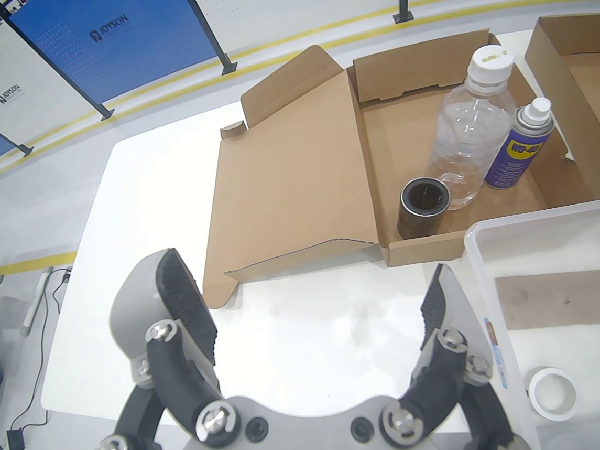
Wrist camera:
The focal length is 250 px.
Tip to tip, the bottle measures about thirteen centimetres.
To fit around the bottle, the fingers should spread six centimetres.
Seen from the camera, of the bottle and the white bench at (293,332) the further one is the white bench.
